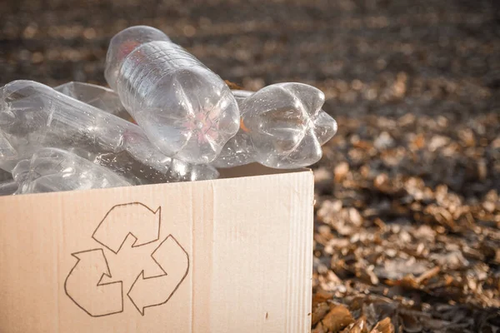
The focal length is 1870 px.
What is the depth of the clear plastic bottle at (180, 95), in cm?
163.7
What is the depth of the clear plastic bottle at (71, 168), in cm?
161.0
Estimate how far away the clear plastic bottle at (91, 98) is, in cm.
179.7
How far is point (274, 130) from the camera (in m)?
1.674
